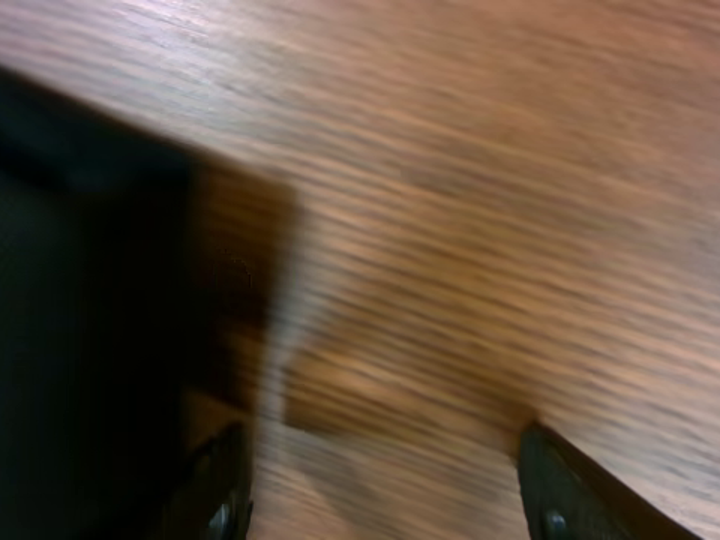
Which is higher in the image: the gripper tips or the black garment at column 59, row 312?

The black garment at column 59, row 312.

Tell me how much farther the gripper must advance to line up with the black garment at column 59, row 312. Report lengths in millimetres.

Roughly 19 millimetres.

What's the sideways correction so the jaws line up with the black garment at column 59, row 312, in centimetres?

Left 7.3 centimetres.

